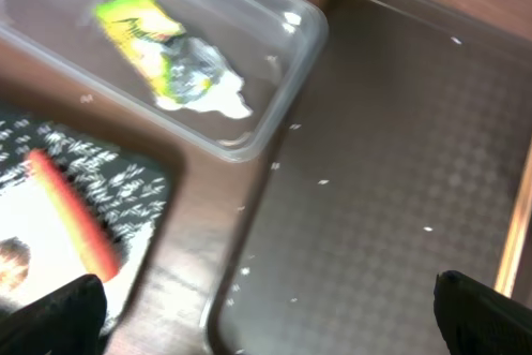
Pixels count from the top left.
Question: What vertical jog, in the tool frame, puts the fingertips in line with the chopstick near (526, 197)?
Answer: 11.2 cm down

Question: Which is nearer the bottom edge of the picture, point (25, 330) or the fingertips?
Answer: point (25, 330)

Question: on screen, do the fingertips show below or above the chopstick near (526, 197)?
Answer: below

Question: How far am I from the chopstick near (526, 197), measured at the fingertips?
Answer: 37.1 cm

